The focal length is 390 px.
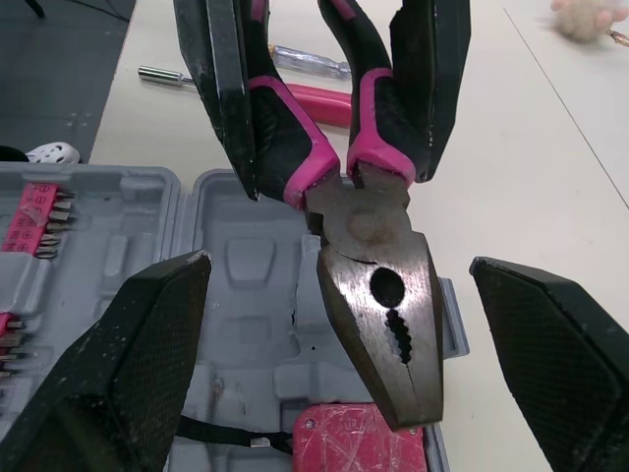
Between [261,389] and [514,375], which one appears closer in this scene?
[514,375]

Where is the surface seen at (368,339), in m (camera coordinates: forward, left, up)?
(0.079, -0.011, -0.021)

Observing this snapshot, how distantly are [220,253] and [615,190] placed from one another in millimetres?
314

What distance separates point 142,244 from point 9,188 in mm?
88

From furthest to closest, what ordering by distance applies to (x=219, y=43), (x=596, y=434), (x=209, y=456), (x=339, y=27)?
(x=209, y=456) → (x=339, y=27) → (x=219, y=43) → (x=596, y=434)

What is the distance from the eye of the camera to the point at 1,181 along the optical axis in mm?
216

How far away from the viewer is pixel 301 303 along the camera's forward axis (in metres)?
0.197

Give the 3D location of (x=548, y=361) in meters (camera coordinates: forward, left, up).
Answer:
(0.071, -0.043, -0.023)

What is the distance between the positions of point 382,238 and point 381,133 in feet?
0.098

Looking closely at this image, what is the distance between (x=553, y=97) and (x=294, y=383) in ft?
1.187

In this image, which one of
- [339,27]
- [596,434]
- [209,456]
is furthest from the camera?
[209,456]

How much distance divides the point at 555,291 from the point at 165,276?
0.073 m

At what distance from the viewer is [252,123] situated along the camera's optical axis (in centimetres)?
9.3

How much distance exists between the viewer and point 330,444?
16.1 cm

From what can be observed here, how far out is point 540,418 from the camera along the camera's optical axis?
0.074 metres

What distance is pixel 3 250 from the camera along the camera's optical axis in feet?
0.630

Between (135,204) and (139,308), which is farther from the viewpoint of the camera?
(135,204)

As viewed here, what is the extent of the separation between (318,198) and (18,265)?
0.176 m

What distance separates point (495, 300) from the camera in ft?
0.291

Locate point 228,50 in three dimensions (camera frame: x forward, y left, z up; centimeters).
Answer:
(8.4, 1.9, 4.1)

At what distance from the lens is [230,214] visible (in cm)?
23.1

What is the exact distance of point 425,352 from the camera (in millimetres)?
80

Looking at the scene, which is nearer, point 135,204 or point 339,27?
point 339,27
